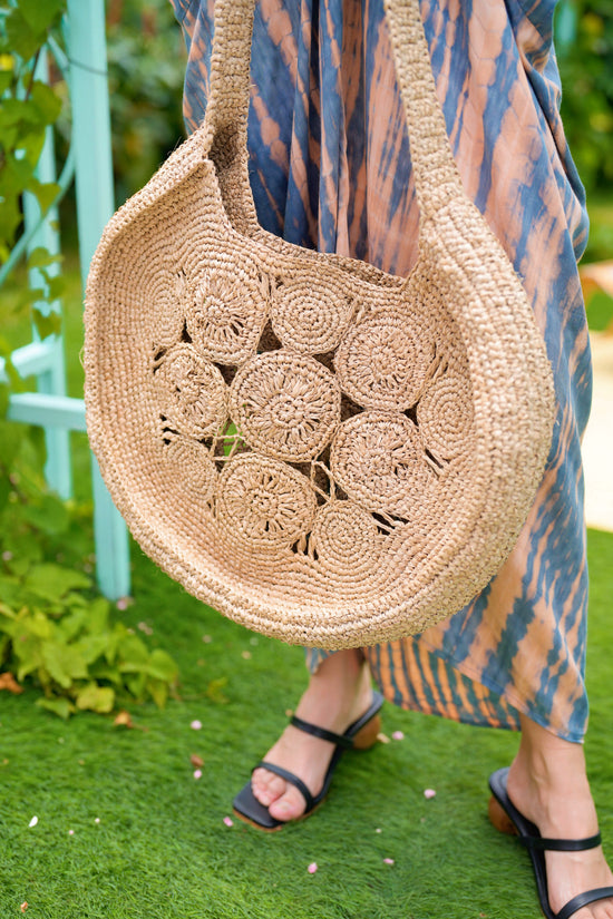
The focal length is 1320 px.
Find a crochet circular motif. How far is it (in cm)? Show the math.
Position in the image: (285, 404)
Opposite edges: (241, 368), (328, 441)
Size in the image = sqrt((328 - 241)^2 + (441 - 368)^2) = 114 px
True size: about 9.6 cm
Distance = focal length * true size / size in the image = 1320 * 9.6 / 114 = 111.2 cm
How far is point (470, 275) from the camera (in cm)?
103.1
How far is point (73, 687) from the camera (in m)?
1.55
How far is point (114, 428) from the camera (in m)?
1.18
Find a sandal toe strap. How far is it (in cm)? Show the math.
Position in the image: (290, 780)
Opposite edges: (261, 760), (314, 802)
Size in the image = sqrt((314 - 261)^2 + (802 - 760)^2) = 68 px
True size: about 7.1 cm
Distance = focal length * true size / size in the image = 1320 * 7.1 / 68 = 137.8 cm
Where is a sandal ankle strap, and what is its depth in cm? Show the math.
Position in the image: (561, 843)
Opposite edges: (519, 841), (600, 843)
Size in the image = sqrt((600 - 519)^2 + (843 - 841)^2) = 81 px
True size: about 7.6 cm
Distance = focal length * true size / size in the image = 1320 * 7.6 / 81 = 123.9 cm
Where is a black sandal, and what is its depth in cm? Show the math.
Position in the image: (340, 743)
Opposite edges: (244, 820), (382, 703)
Size in the image = sqrt((382 - 244)^2 + (820 - 703)^2) = 181 px
True size: about 19.3 cm
Distance = focal length * true size / size in the image = 1320 * 19.3 / 181 = 140.8 cm
